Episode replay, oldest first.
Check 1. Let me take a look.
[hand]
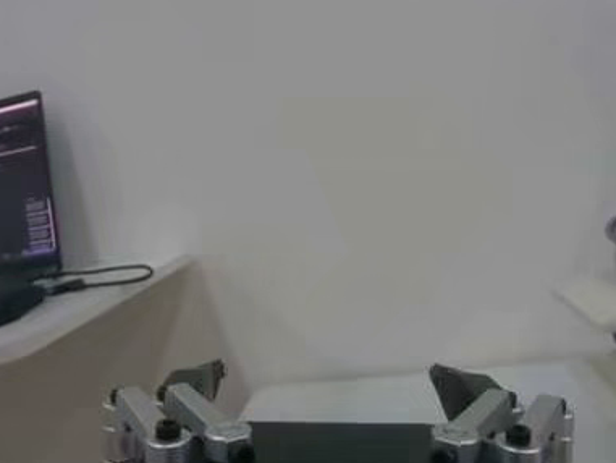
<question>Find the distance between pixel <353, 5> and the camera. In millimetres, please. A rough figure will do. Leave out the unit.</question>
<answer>660</answer>
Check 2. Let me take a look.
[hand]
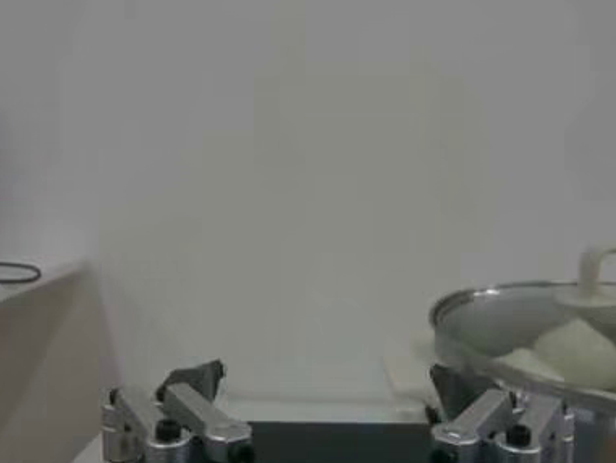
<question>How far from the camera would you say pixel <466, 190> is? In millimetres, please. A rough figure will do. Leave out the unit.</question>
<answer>700</answer>
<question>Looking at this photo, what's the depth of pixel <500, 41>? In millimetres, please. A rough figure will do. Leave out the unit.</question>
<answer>680</answer>
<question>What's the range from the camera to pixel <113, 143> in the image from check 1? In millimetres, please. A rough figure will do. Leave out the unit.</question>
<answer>758</answer>
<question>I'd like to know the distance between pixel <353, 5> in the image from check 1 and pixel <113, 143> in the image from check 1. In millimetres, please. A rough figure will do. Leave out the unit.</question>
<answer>379</answer>
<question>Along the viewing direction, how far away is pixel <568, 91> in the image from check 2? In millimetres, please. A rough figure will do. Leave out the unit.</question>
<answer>675</answer>
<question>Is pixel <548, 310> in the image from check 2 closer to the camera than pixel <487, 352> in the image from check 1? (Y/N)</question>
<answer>Y.</answer>
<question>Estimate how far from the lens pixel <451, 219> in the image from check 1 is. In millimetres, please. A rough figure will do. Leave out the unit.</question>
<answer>668</answer>
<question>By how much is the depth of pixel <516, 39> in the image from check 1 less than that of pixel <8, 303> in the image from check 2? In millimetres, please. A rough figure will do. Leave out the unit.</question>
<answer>162</answer>
